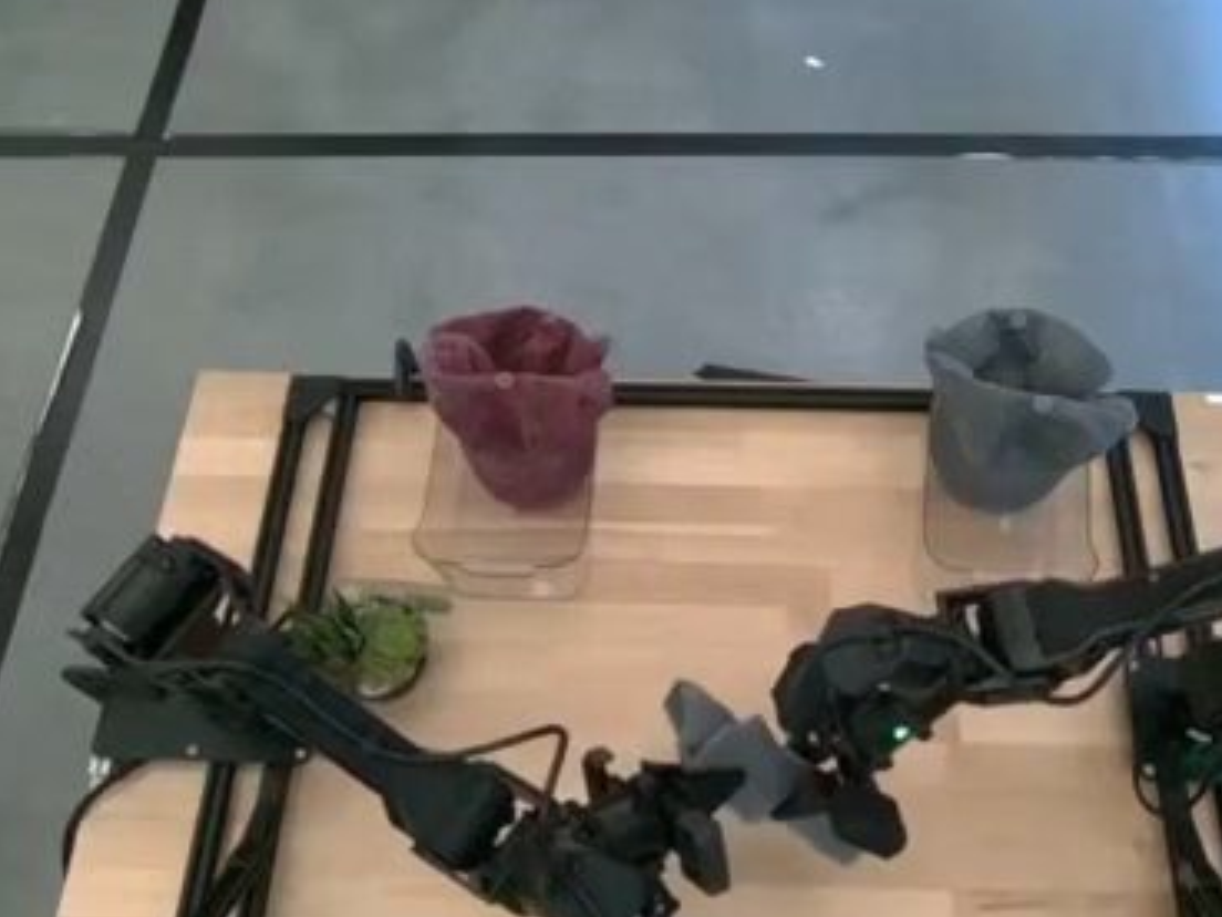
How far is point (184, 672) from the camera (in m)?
0.66
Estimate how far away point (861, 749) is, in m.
0.80
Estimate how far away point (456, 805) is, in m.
0.72
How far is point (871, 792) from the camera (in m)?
0.77
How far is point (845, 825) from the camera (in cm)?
74.8
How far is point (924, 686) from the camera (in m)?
0.73
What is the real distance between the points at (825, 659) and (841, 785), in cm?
13.2
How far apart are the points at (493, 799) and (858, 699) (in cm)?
27.4
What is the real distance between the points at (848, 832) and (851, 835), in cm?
0.5
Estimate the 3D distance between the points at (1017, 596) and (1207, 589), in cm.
11.9
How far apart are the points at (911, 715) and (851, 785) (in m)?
0.07
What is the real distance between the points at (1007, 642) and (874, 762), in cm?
14.8
